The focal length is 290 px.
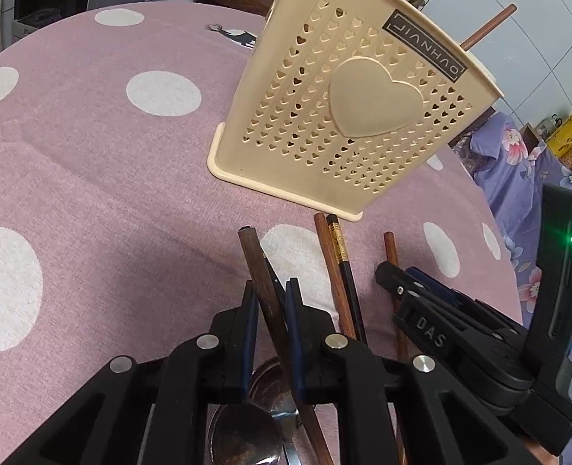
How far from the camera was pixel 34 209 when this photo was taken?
11.4 cm

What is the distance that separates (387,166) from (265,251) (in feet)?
0.32

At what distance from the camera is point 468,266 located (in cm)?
29.5

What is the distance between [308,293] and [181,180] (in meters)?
0.11

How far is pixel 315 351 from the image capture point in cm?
7.8

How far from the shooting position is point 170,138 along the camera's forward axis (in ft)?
0.61

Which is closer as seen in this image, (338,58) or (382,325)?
(338,58)

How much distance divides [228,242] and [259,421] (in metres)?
0.10

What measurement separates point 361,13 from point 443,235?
27.0 centimetres

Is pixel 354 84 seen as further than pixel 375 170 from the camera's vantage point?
No

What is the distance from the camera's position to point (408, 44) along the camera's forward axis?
103 mm

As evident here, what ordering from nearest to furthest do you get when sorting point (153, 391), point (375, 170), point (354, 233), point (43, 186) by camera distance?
1. point (153, 391)
2. point (43, 186)
3. point (375, 170)
4. point (354, 233)

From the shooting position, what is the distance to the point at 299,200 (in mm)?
207

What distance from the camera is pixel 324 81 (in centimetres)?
12.6

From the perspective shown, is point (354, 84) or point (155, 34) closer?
point (354, 84)

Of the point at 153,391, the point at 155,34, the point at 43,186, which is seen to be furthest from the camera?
the point at 155,34

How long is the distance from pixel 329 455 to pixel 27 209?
0.718 ft

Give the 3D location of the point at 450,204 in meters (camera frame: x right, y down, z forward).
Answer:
(0.230, -0.036, 0.347)

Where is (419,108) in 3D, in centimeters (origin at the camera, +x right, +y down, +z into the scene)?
(7.5, -6.8, 13.4)

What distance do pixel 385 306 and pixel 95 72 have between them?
315 millimetres

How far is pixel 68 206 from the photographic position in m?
0.13

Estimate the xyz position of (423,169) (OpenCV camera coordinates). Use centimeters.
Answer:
(19.2, -8.5, 35.5)

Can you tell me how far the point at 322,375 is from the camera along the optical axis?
7.0 cm
